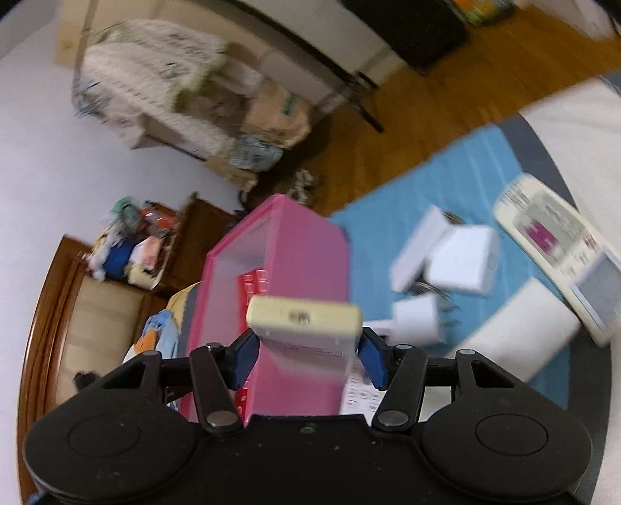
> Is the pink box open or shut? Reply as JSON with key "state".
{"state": "open"}
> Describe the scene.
A black gripper holds a pale, cream-coloured object over a bed, beside a pink box. White chargers and a remote control lie on the blue, grey and white bedding. Behind are a wooden floor, a wooden headboard and a rack with fabric and bags on it.
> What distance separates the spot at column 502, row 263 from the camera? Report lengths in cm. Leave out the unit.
18.1
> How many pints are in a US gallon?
8 pints
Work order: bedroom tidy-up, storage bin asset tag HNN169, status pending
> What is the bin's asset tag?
HNN169
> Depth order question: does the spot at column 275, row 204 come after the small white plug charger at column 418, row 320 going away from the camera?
yes
